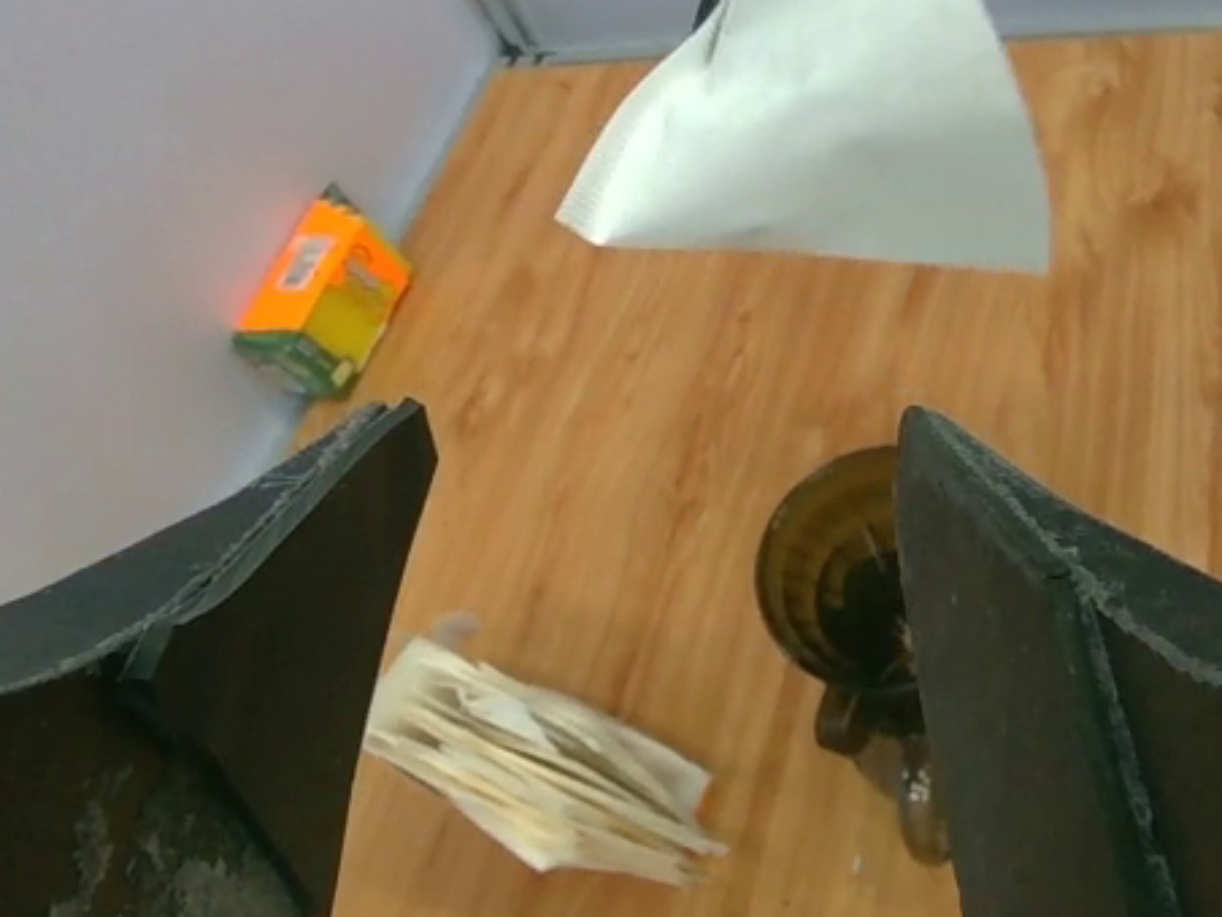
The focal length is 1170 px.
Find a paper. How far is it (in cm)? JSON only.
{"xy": [825, 133], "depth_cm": 25.1}
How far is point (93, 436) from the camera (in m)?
0.776
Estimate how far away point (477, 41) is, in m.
1.112
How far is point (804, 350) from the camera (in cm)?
76.3
